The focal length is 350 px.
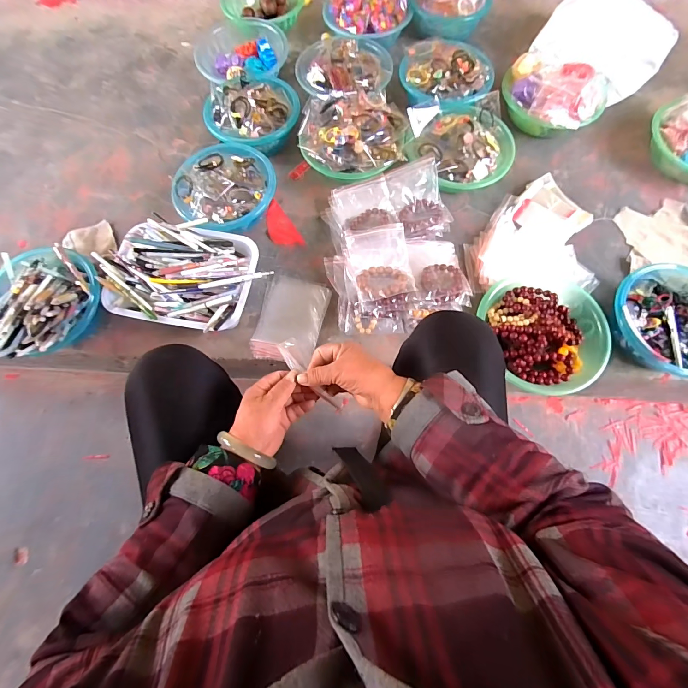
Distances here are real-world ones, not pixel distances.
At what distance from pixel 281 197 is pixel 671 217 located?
90.7 centimetres

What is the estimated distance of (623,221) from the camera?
806mm

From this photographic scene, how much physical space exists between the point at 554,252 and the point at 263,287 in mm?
644

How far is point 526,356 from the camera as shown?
643mm

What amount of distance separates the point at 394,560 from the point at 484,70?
1.036 metres

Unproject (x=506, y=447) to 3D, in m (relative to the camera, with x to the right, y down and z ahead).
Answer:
(0.155, 0.099, 0.336)

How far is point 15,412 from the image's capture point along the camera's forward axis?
2.925ft

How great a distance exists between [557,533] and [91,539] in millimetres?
968

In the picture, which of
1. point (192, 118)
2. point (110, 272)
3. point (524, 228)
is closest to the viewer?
point (110, 272)

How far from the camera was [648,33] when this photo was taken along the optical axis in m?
0.952

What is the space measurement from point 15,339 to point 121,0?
3.877ft

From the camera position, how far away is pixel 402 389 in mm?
390

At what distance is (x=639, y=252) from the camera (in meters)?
0.782

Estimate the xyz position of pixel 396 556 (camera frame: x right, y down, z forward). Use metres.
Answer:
(0.035, 0.140, 0.231)

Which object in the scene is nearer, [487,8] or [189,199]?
[189,199]

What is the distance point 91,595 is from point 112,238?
76.7cm

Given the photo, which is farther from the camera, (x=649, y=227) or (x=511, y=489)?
(x=649, y=227)

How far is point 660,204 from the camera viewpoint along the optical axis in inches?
32.26

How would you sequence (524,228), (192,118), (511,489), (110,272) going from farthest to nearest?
1. (192,118)
2. (524,228)
3. (110,272)
4. (511,489)

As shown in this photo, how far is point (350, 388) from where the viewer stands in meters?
0.417

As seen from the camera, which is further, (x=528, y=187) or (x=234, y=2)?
(x=234, y=2)

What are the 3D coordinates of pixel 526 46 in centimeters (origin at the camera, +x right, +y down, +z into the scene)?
(49.7, -81.0, 95.6)

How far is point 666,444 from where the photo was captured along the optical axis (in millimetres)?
829
